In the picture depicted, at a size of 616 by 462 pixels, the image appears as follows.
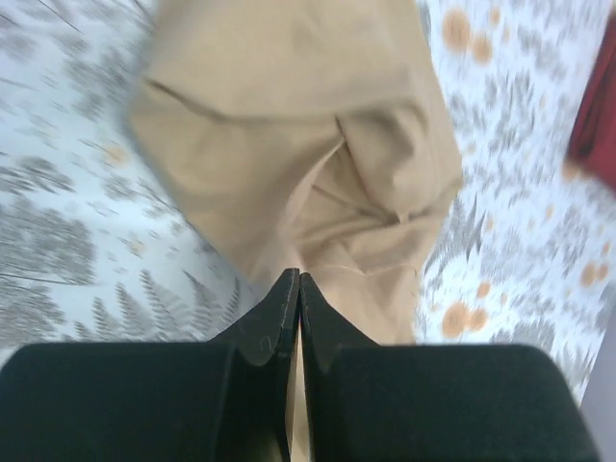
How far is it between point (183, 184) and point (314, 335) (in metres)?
0.22

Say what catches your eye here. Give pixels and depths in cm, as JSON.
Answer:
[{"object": "tan t-shirt", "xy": [308, 144], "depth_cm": 28.5}]

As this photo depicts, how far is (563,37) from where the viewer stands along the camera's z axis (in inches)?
17.47

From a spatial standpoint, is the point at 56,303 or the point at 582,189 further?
the point at 582,189

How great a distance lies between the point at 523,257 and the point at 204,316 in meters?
0.41

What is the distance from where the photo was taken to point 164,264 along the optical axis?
288 mm

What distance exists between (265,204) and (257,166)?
0.03 metres

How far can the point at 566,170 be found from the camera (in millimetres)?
492

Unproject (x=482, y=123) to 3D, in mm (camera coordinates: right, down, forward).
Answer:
(200, -121, 410)

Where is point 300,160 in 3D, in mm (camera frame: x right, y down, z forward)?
(0, -57, 290)

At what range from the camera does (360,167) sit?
291 millimetres

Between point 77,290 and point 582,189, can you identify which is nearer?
point 77,290

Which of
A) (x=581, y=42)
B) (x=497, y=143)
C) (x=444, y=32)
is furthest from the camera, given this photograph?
(x=581, y=42)

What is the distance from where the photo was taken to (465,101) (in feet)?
1.29

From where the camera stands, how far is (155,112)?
249mm

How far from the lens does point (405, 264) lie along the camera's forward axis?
1.143ft

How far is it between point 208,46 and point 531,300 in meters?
0.51

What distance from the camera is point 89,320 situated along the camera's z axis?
27.1 cm
